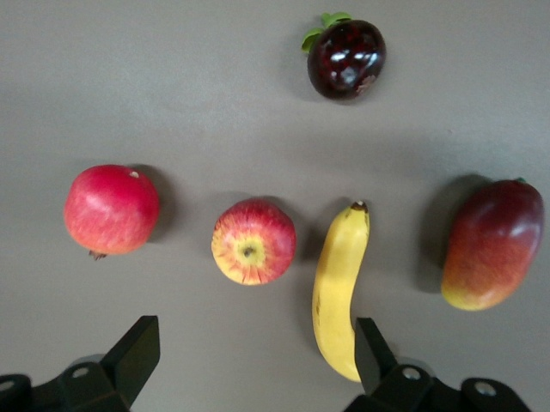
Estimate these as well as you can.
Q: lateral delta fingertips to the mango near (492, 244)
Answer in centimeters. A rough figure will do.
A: right by 18 centimeters
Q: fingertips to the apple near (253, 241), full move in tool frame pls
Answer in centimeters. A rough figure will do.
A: left by 1 centimeter / up by 3 centimeters / forward by 11 centimeters
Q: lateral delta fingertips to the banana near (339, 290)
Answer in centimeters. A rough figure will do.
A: right by 7 centimeters
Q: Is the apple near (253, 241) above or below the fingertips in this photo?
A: above
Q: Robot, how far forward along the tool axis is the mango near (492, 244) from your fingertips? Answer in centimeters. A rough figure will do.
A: 10 centimeters
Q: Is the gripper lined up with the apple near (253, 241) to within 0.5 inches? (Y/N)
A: N
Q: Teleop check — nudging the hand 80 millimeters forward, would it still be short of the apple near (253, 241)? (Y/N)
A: Y
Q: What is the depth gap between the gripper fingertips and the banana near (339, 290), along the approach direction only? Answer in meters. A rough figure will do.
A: 0.14 meters
